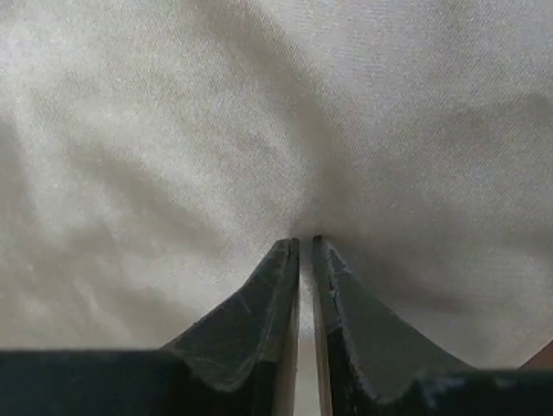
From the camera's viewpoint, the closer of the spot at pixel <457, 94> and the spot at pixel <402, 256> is the spot at pixel <457, 94>.
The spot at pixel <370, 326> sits 0.090 meters from the camera.
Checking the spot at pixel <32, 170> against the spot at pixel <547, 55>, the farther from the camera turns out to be the spot at pixel <32, 170>.
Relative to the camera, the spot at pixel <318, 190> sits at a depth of 0.145 meters.
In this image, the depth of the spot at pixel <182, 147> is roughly 0.153 meters.
